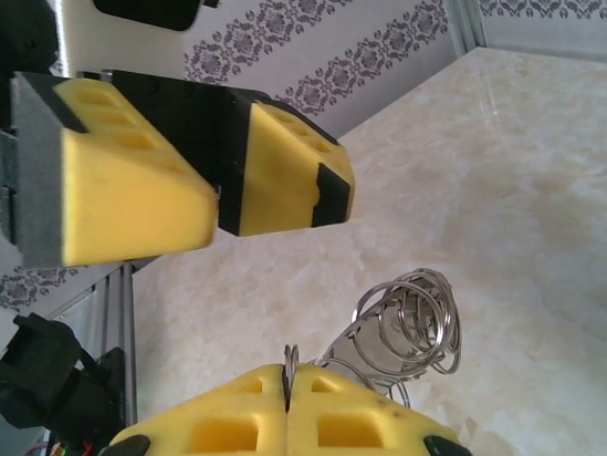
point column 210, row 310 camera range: 55 cm
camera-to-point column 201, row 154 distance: 19 cm
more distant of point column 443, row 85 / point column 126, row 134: point column 443, row 85
